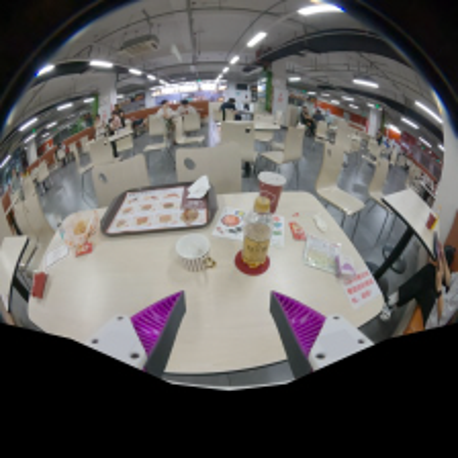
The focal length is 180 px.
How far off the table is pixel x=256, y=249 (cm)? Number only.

7.1

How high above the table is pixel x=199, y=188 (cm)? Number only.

2.7

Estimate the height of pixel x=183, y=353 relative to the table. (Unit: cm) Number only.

0.0

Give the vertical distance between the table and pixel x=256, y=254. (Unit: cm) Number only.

5.4

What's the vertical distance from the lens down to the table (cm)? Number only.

36.2

